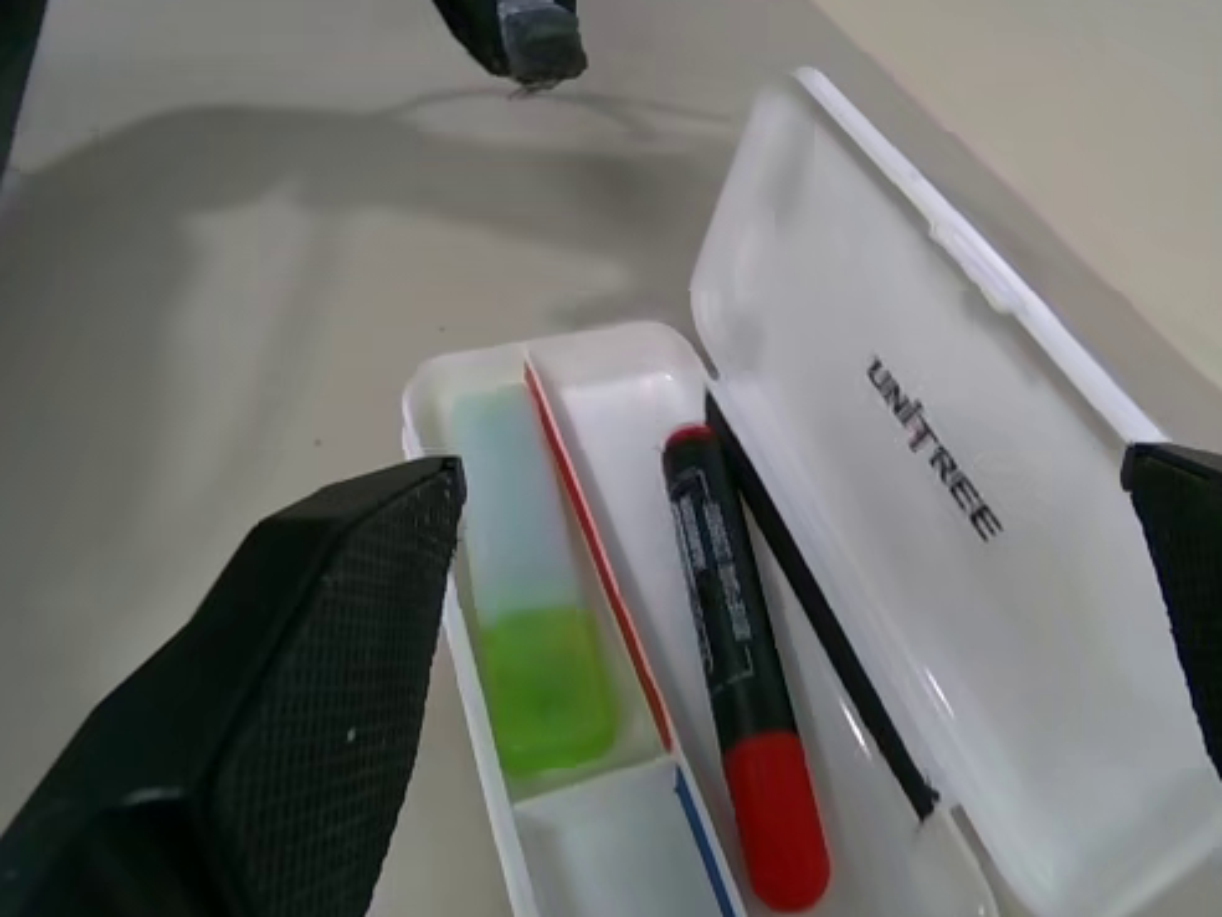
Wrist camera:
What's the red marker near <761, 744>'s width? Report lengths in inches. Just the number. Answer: 0.7
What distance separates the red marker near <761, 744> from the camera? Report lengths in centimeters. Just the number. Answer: 21.5
